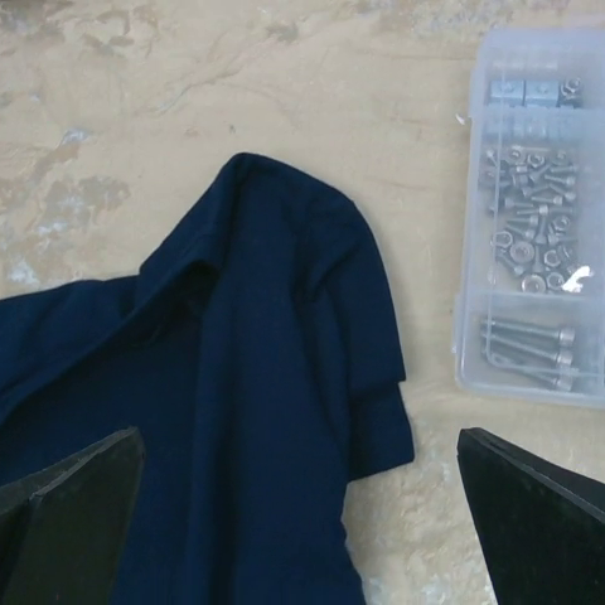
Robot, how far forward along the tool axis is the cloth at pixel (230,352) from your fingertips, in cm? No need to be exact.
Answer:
The fingertips would draw even with the cloth at pixel (230,352) after a forward move of 12 cm.
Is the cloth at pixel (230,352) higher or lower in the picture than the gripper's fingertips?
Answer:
In the picture, the cloth at pixel (230,352) appears higher than the gripper's fingertips.
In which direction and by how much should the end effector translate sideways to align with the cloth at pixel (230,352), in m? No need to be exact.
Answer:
The lateral shift required before the jaws line up with the cloth at pixel (230,352) is 0.04 m left.
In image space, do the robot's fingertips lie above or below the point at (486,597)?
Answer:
The robot's fingertips appear above the point at (486,597) in the image.
